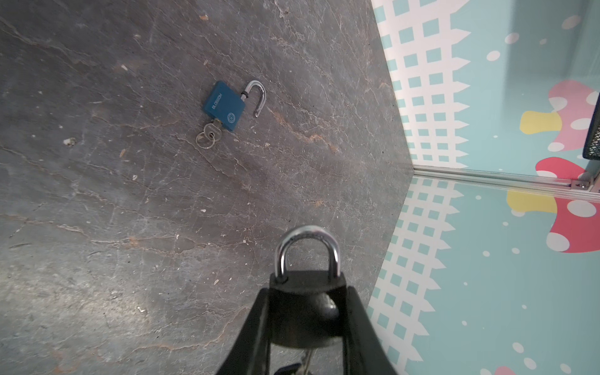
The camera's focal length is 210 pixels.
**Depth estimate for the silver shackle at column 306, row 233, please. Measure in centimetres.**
8.2 centimetres

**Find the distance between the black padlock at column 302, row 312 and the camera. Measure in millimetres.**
82 millimetres

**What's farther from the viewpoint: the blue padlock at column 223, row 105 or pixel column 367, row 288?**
Pixel column 367, row 288

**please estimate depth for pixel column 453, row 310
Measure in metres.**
0.573 metres

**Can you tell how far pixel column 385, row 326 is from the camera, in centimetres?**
63.6 centimetres

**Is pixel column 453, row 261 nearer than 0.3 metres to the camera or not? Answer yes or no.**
No

